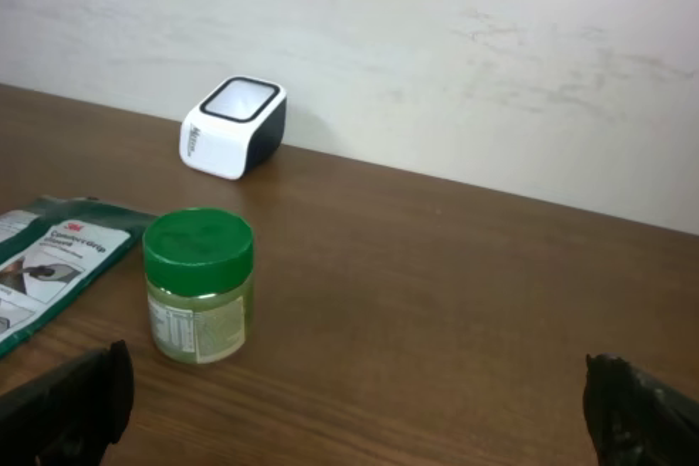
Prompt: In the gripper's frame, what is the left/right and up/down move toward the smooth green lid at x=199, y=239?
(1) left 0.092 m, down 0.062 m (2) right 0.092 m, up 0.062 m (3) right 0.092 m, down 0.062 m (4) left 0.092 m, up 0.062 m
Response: (1) left 0.092 m, down 0.062 m

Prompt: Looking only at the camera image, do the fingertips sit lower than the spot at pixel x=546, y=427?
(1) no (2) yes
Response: (1) no

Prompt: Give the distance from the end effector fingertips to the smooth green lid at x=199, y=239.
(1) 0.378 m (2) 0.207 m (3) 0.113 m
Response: (2) 0.207 m

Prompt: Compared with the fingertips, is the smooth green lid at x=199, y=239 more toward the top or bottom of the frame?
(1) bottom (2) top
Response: (2) top

